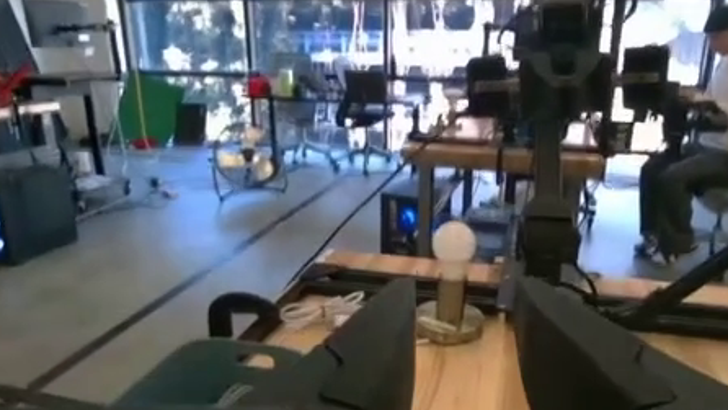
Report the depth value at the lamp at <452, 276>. 72 centimeters.
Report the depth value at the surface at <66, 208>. 364 centimeters.
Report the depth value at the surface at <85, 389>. 214 centimeters.
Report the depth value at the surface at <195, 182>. 499 centimeters.
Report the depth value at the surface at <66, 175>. 362 centimeters.
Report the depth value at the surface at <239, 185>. 492 centimeters.
